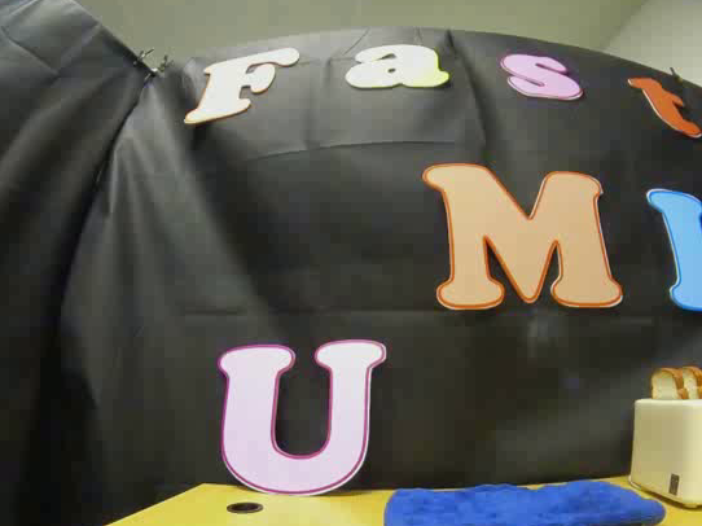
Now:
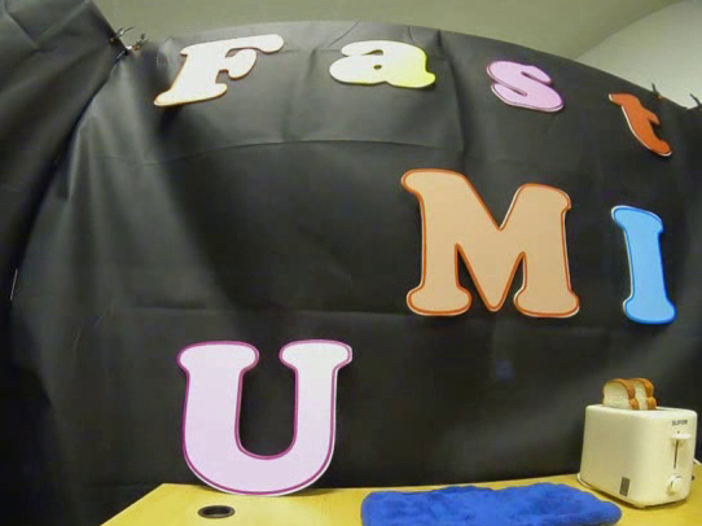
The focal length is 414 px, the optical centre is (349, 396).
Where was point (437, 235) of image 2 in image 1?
[463, 228]
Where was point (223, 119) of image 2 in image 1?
[250, 132]
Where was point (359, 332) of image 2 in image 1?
[392, 330]
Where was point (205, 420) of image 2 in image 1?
[242, 421]
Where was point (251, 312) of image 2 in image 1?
[288, 316]
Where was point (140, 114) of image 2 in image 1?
[172, 133]
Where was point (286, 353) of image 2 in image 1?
[321, 353]
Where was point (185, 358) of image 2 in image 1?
[225, 362]
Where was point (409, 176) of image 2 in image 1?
[431, 172]
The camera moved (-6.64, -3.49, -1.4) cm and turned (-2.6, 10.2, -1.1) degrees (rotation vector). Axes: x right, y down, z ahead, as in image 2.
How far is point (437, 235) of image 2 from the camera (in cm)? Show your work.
Same point in image 1: (463, 228)
Lens distortion: too large to triangulate
Estimated depth: about 69.3 cm
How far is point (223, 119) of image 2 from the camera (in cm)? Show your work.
Same point in image 1: (250, 132)
Lens distortion: too large to triangulate
Estimated depth: about 68.6 cm
